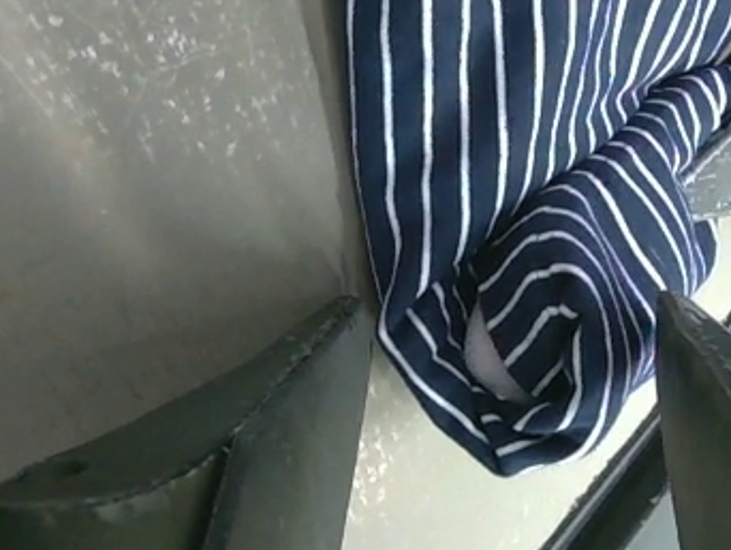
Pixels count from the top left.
### Is the point at [460, 144] at a shallower depth than the point at [394, 411]? (Y/N)
Y

### Does the camera see the point at [37, 9] at a greater distance than the point at [385, 315]? (Y/N)
N

### What's the straight distance from the point at [413, 67] over to the point at [385, 315], in meters?
0.046

### How far away does the point at [112, 178] sit from the point where this was shot, in meters?
0.119

